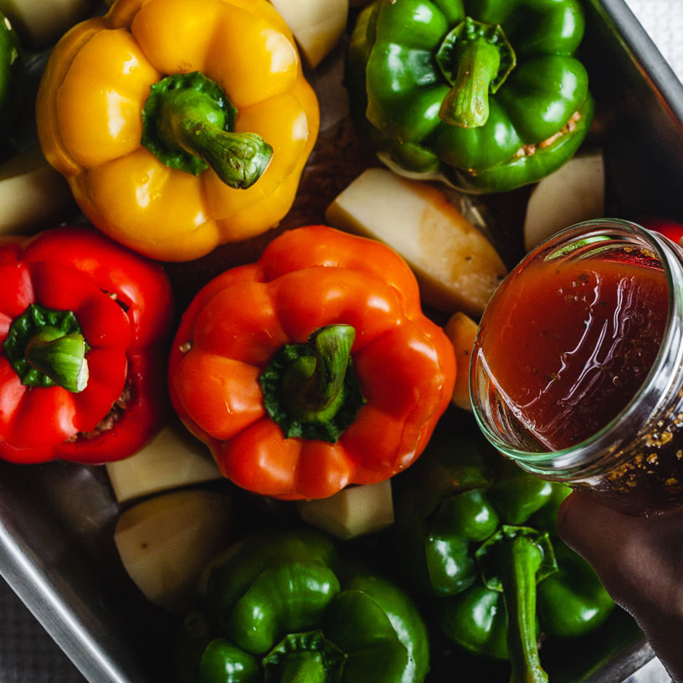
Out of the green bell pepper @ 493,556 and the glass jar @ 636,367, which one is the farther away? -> green bell pepper
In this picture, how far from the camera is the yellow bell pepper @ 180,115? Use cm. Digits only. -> 43.9
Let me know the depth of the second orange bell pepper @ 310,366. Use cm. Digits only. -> 44.4
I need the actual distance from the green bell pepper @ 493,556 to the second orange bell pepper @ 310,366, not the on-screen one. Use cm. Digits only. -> 9.1
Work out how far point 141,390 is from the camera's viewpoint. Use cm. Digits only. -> 48.1
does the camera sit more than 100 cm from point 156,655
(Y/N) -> N
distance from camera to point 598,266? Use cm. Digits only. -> 42.5
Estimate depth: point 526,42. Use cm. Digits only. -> 47.9
